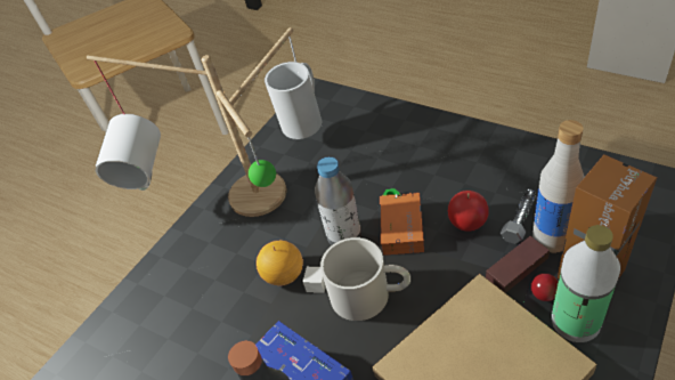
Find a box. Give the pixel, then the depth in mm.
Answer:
[401,224], 949 mm

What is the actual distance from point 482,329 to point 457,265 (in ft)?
0.443

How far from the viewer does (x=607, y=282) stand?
0.696m

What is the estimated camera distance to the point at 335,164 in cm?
87.3

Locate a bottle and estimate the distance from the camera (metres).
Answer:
[585,286], 0.703 metres

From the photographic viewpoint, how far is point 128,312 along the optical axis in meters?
0.960

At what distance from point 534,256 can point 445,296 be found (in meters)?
0.148

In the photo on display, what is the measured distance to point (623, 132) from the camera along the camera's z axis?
2148 mm

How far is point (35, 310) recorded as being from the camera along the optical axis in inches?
79.59

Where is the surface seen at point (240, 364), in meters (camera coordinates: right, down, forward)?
(-0.096, 0.174, 0.604)

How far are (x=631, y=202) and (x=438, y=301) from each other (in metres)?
0.313

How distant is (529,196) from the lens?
95.7cm

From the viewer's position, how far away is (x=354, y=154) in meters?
1.123

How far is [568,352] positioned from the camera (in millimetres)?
760

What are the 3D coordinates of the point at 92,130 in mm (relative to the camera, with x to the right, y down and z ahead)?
(-1018, -247, 2635)
